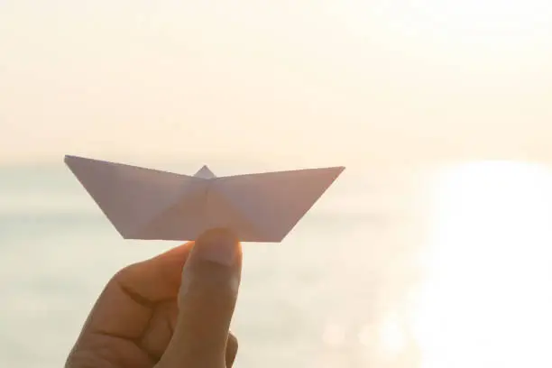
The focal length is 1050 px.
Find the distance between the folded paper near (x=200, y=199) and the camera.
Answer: 46.6 centimetres.
